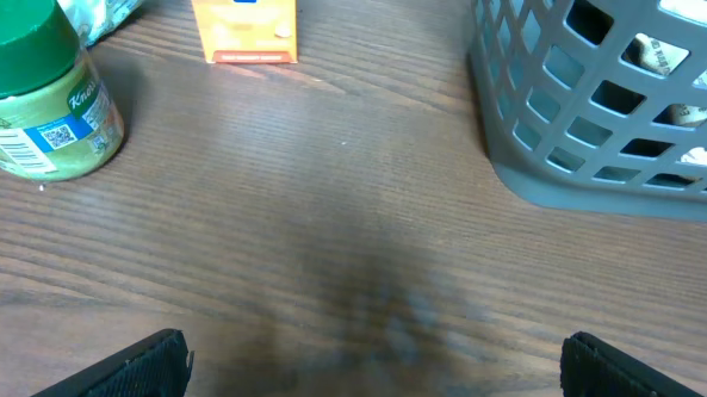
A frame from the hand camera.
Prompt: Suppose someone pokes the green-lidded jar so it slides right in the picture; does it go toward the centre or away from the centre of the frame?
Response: Toward the centre.

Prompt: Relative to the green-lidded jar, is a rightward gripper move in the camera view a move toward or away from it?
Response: Away from.

